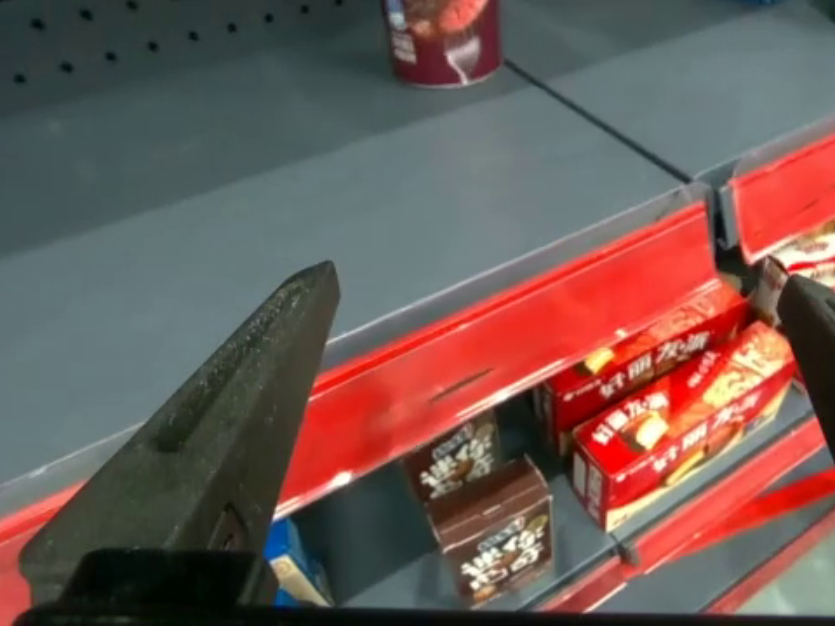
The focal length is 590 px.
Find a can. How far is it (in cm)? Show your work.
Location: (446, 35)
Endpoints: (390, 43), (500, 43)
Span in the image = 500 - 390 = 110 px
Real span ≈ 6.1 cm
Distance = focal length * real span / span in the image = 590 * 6.1 / 110 = 32.7 cm
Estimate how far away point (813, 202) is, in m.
0.28
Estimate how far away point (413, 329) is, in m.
0.22
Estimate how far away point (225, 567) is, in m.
0.07
